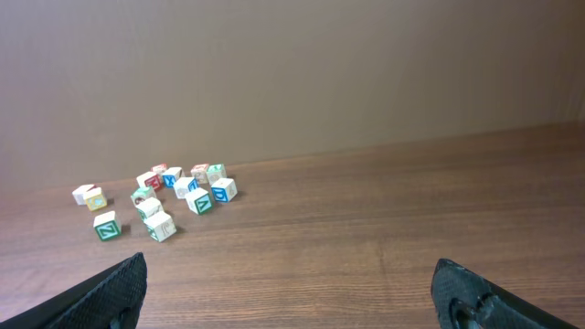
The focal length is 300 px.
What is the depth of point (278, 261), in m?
0.36
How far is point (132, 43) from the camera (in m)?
0.56
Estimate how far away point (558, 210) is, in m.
0.36
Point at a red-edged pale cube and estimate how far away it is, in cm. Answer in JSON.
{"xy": [147, 179], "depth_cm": 58.6}
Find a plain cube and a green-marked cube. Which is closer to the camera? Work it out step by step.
Plain cube: pixel (159, 224), depth ≈ 43.3 cm
Green-marked cube: pixel (197, 197), depth ≈ 48.5 cm
Compare the depths: 43.3 < 48.5
Answer: plain cube
